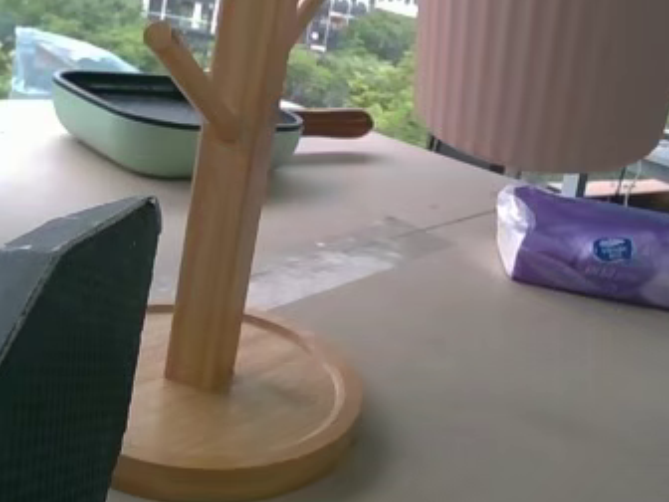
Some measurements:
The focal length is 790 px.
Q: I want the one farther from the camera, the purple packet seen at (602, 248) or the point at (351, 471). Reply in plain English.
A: the purple packet seen at (602, 248)
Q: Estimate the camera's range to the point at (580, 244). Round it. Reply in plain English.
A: I'd say 54 centimetres.
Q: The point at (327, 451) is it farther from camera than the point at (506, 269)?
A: no
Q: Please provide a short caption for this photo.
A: Household items on a table overlooking greenery
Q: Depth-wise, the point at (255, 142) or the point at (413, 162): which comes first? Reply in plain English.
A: Should be the point at (255, 142).
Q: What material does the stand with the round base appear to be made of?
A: The stand appears to be made of light-coloured wood.
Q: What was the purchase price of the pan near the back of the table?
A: The photo cannot show that.
